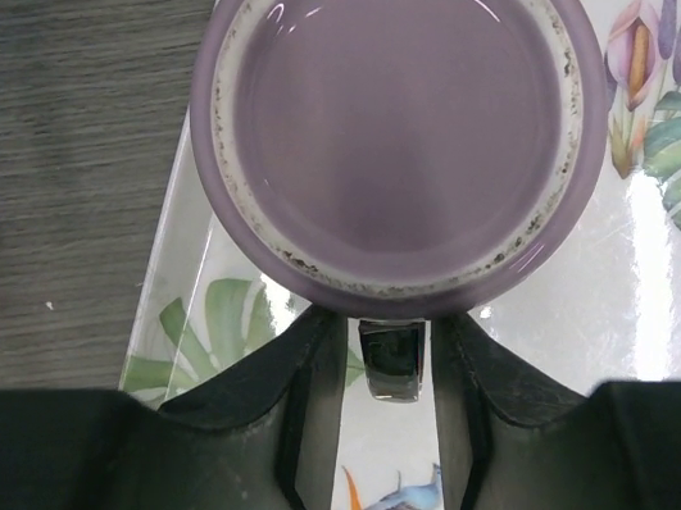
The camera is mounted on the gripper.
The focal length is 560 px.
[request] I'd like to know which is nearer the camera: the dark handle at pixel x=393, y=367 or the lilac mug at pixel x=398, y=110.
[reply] the lilac mug
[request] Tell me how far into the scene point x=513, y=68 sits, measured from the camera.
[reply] about 0.099 m
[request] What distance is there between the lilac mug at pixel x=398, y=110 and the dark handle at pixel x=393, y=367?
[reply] about 0.071 m
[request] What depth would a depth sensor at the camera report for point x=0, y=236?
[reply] about 0.219 m
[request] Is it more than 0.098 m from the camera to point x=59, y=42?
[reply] yes
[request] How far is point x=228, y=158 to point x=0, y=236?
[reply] about 0.153 m
